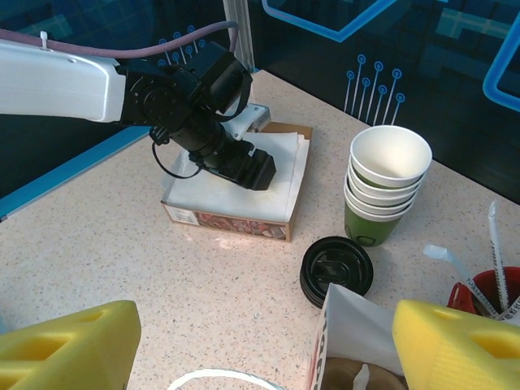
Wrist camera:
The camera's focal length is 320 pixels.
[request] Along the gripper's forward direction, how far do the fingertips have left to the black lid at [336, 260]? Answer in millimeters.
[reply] 279 mm.
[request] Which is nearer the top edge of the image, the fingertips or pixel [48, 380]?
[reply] The fingertips.
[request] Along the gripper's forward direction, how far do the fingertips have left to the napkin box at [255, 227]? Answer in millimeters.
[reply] 348 mm.
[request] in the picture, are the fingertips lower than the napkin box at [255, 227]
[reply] Yes.
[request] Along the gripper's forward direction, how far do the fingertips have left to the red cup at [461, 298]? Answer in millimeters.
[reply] 183 mm.
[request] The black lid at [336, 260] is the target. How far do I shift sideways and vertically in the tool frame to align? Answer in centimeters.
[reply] 9.9 cm to the right; 19.2 cm down.
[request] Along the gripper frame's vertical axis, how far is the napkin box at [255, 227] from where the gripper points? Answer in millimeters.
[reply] 184 mm down.
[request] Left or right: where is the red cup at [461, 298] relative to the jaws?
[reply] Right.
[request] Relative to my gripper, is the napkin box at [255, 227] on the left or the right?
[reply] Left.
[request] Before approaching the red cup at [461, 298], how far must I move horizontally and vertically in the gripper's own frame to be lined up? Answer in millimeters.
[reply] 207 mm to the right; 168 mm down.
